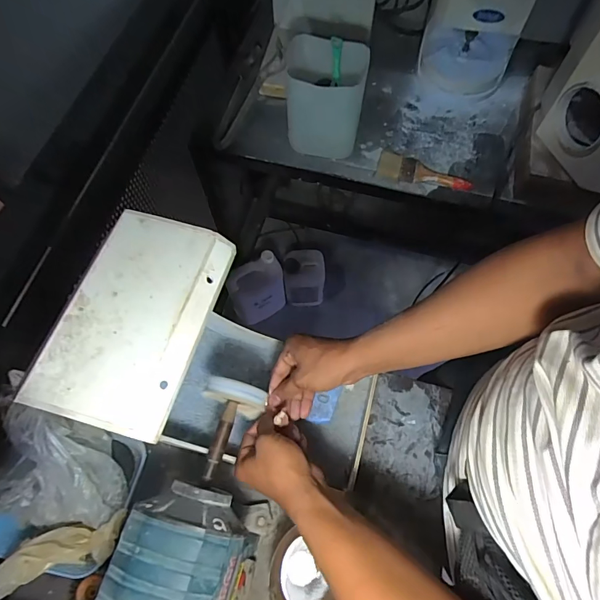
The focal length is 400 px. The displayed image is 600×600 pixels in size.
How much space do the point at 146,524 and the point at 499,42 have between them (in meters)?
1.10

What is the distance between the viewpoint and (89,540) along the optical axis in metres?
0.52

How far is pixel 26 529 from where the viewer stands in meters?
0.56

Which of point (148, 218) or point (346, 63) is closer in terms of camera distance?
point (148, 218)

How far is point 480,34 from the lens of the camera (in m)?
0.90

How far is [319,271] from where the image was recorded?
1.33m

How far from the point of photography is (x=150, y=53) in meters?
0.82

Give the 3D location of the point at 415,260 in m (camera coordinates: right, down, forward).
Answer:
(0.456, -0.152, 1.563)

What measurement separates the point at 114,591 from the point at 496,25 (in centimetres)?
113.8

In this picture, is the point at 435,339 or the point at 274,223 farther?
the point at 274,223

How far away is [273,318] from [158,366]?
115.4 centimetres

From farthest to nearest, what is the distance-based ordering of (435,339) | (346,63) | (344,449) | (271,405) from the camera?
(346,63) > (344,449) > (271,405) > (435,339)

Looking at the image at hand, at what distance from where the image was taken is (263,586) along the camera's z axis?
541 millimetres

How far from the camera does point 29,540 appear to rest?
51.9 cm

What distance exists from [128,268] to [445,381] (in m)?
0.51

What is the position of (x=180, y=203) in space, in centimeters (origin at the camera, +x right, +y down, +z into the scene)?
(-32.7, -26.3, 113.1)

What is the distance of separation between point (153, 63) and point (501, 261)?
0.78 metres

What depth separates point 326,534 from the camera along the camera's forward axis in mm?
373

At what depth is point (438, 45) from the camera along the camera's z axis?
0.93 metres

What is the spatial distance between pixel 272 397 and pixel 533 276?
337mm

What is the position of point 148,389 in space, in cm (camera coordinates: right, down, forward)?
(-12.0, 7.2, 32.6)

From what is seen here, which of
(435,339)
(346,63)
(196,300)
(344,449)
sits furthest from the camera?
(346,63)

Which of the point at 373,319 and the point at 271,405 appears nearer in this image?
the point at 271,405
